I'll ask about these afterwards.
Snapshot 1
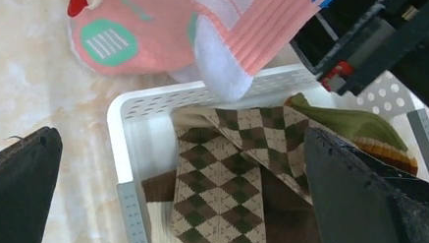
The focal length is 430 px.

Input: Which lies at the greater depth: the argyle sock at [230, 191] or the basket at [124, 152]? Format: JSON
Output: {"value": "argyle sock"}
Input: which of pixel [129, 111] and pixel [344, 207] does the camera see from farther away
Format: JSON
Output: {"value": "pixel [129, 111]"}
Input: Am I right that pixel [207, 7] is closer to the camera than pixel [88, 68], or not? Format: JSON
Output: {"value": true}
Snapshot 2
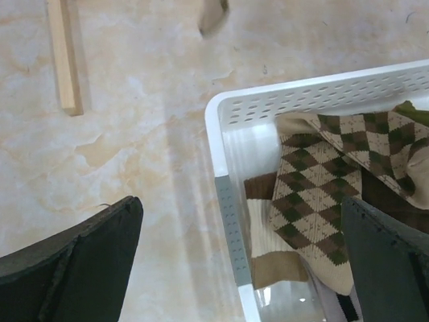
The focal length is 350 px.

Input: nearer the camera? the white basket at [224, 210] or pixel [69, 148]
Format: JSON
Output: {"value": "white basket at [224, 210]"}
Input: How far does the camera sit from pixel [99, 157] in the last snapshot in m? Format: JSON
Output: {"value_m": 0.343}
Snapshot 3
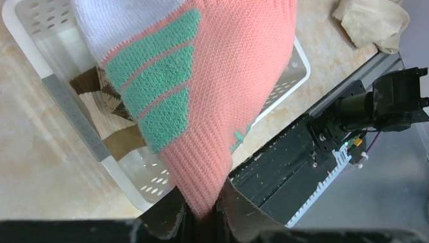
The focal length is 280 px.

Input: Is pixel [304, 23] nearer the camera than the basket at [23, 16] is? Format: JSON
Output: {"value": false}
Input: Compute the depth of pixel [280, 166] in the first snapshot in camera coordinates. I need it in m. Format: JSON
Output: {"value_m": 0.373}
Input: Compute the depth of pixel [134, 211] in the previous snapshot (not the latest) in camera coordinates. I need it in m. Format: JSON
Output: {"value_m": 0.145}
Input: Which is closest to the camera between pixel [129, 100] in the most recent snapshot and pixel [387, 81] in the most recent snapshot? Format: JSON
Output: {"value": "pixel [129, 100] in the most recent snapshot"}
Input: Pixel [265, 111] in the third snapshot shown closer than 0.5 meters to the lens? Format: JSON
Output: {"value": true}
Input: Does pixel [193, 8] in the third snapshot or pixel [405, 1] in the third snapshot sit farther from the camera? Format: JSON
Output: {"value": "pixel [405, 1] in the third snapshot"}
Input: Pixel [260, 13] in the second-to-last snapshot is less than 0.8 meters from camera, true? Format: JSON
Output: {"value": true}
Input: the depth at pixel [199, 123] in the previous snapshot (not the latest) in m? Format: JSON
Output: {"value_m": 0.352}
